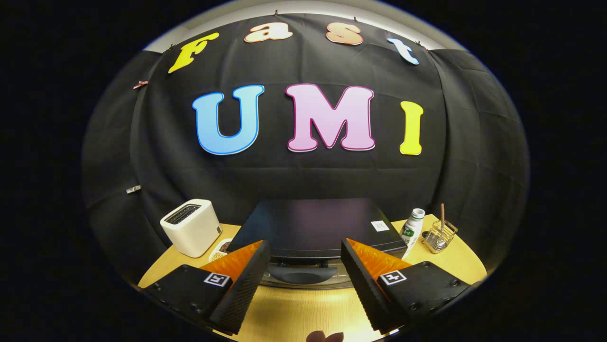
How far is the spot at (363, 208) from the spot at (251, 231)? In mm, please. Roughly is fine. Leave out the unit.
Answer: 256
How far away from the viewer does the spot at (297, 195) sit? In mm, please. Roughly is fine. Leave out the unit.
Answer: 647
does the spot at (230, 271) sit further than 200 mm away from the lens
Answer: No
how much further back is the spot at (363, 208) compared to the spot at (251, 231)
In mm, please. Roughly is fine. Leave out the unit.
Answer: 75
Find the depth of the spot at (280, 67). In mm, please. Roughly is fine. Leave out the unit.
Answer: 470
What's the z-distance of the spot at (324, 129) from the camera? In mm, please. Roughly is fine. Leave out the unit.
Answer: 570
distance from camera to the spot at (285, 126)? In mm, please. Roughly is fine. Leave out the unit.
Answer: 555
